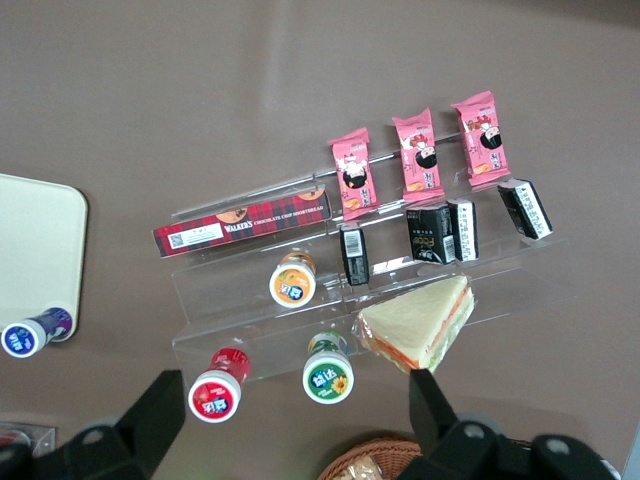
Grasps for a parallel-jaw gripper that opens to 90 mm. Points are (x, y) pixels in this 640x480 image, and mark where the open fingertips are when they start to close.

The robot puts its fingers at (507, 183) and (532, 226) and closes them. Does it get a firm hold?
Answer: No

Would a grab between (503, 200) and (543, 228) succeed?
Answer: No

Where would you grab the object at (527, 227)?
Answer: [[495, 220], [544, 192]]

